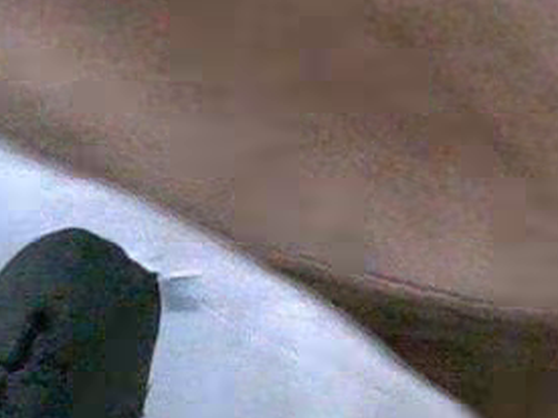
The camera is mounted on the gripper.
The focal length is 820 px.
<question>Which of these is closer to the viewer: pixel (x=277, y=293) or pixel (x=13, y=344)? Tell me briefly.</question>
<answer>Pixel (x=13, y=344) is in front.</answer>
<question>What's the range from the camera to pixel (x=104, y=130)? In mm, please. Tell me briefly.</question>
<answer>Depth: 287 millimeters.</answer>
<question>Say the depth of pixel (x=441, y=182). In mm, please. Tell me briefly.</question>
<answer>I'd estimate 280 millimeters.</answer>
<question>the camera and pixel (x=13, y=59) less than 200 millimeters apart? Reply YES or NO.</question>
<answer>NO</answer>
